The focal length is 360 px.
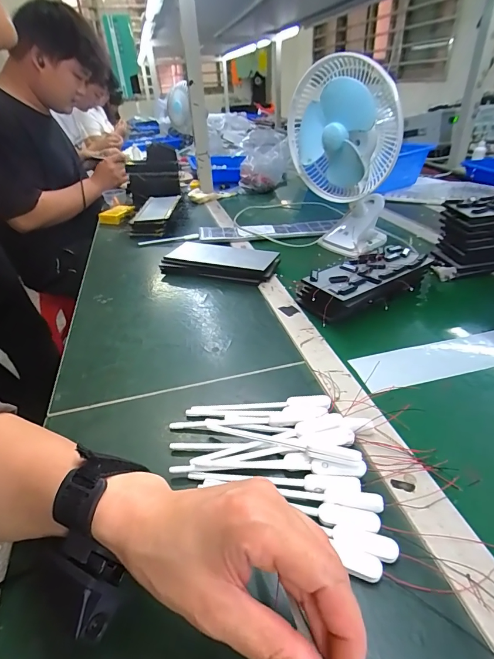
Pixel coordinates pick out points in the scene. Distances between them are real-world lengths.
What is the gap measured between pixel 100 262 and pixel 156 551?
2.091ft

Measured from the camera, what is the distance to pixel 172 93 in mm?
1574

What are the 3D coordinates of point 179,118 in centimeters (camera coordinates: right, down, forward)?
(-33.5, -104.0, 179.0)

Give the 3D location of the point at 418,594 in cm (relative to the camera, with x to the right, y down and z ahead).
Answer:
(11.4, 17.6, 24.1)

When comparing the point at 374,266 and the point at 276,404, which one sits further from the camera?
the point at 374,266

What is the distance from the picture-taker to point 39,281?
1227mm

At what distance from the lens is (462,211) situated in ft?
1.903

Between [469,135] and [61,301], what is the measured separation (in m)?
1.657

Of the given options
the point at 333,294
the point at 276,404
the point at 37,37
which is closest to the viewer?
the point at 276,404

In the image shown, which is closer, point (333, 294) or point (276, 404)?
point (276, 404)

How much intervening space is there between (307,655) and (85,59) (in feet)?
4.754

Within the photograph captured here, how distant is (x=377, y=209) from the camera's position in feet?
2.435

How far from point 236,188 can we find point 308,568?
3.708 ft

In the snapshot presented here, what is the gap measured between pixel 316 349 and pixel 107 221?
27.27 inches

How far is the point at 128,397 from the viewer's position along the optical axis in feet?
1.333

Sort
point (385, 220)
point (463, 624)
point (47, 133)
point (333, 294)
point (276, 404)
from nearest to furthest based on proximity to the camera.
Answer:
1. point (463, 624)
2. point (276, 404)
3. point (333, 294)
4. point (385, 220)
5. point (47, 133)

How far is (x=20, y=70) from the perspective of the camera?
1.031 meters

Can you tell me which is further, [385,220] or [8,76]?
[8,76]

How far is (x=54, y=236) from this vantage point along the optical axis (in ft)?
3.833

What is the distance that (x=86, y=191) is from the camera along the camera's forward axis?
45.42 inches

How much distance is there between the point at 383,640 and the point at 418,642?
0.020m

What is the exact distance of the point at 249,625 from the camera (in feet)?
0.525

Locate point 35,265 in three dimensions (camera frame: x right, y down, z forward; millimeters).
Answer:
(-702, -211, 1203)
